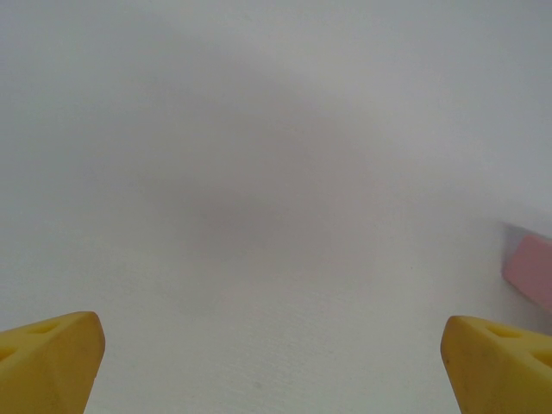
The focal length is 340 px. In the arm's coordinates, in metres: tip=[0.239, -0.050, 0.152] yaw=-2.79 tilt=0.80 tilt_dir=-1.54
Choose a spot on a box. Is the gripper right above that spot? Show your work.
Box: pixel (530, 268)
Spot straight below the gripper: (216, 318)
Gap right in the picture ~ 0.245 m
Gap up in the picture ~ 0.036 m
Picture right, in the arm's axes = (cos(yaw), sin(yaw)) = (cos(-2.79), sin(-2.79)) = (-0.939, -0.344)
Picture up, in the arm's axes = (-sin(yaw), cos(yaw)) = (0.344, -0.939)
Move = gap right * picture right + gap up * picture up = 0.245 * (-0.939, -0.344) + 0.036 * (0.344, -0.939) = (-0.218, -0.118) m
Goal = tip + move = (0.239, -0.050) + (-0.218, -0.118) = (0.021, -0.168) m
Distance to move = sqrt((-0.218)**2 + (-0.118)**2) = 0.248 m
Lined up (within 0.02 m)? 0.248 >= 0.02, so no
